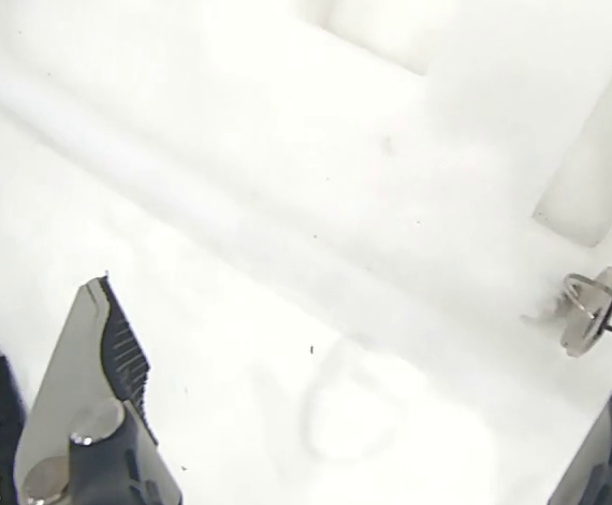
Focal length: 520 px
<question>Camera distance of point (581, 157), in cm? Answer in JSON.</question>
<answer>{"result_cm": 13.3}</answer>
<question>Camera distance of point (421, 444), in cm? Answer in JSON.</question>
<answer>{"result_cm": 21.3}</answer>
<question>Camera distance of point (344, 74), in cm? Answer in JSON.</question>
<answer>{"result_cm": 16.0}</answer>
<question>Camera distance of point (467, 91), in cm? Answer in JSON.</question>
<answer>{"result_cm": 14.4}</answer>
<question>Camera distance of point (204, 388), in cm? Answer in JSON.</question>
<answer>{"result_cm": 26.3}</answer>
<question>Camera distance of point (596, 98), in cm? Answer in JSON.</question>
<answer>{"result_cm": 12.8}</answer>
